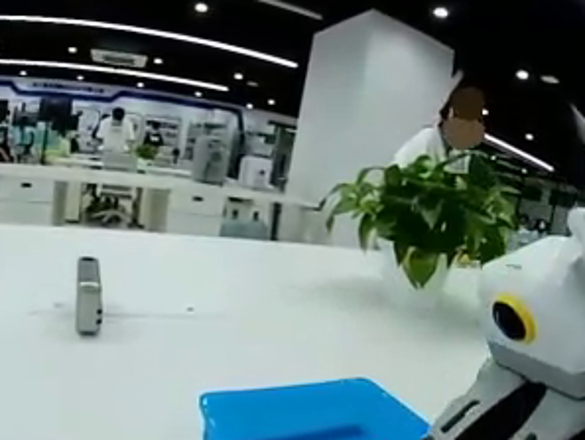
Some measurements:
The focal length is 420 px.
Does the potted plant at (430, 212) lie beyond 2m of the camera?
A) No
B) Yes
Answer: A) No
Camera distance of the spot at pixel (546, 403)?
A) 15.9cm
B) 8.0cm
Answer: A) 15.9cm
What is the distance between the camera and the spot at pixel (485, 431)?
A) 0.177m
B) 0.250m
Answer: A) 0.177m
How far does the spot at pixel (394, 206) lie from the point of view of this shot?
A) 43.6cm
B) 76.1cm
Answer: B) 76.1cm
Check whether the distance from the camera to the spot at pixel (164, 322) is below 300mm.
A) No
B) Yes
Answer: A) No
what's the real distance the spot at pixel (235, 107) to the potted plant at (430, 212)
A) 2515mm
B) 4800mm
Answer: B) 4800mm
